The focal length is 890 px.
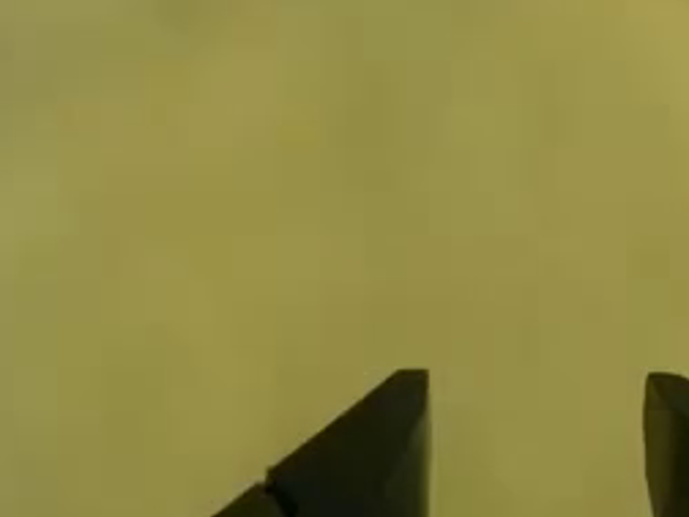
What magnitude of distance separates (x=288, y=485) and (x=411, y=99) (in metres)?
0.103

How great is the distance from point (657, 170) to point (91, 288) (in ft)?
0.362

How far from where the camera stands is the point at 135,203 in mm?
148

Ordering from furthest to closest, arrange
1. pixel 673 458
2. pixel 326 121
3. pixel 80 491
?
pixel 326 121, pixel 80 491, pixel 673 458

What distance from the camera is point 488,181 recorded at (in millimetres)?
165

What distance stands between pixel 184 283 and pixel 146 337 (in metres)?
0.010

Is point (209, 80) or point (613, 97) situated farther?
point (613, 97)

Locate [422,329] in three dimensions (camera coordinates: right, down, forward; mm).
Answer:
(14, 12, 155)

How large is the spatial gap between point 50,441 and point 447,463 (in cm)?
6.2

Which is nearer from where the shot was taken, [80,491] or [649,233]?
[80,491]

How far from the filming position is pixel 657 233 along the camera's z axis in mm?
172

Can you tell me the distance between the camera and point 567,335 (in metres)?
0.161

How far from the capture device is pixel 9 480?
13.4 centimetres

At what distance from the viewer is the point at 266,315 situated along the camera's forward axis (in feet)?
0.487

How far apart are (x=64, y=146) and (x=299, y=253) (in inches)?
1.60

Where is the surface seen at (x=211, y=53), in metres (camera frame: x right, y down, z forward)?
(-0.022, -0.035, 0.157)

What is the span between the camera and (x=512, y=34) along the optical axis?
17.4 cm

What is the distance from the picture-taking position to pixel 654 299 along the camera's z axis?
0.551ft

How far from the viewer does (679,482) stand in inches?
3.49

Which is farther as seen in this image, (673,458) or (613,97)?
(613,97)

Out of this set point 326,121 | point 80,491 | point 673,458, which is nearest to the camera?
point 673,458

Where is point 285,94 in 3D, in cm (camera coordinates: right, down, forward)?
(-1.0, -2.9, 15.8)

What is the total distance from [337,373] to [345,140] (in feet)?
0.136
